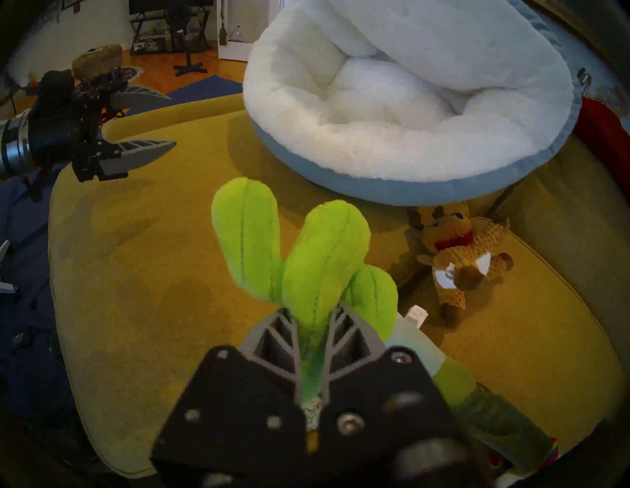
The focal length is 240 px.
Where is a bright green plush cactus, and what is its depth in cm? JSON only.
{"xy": [299, 260], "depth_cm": 10.3}
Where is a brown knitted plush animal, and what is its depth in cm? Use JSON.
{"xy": [460, 260], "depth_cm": 25.6}
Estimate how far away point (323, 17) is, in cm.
37.4
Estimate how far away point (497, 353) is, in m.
0.257
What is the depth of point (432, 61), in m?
0.271
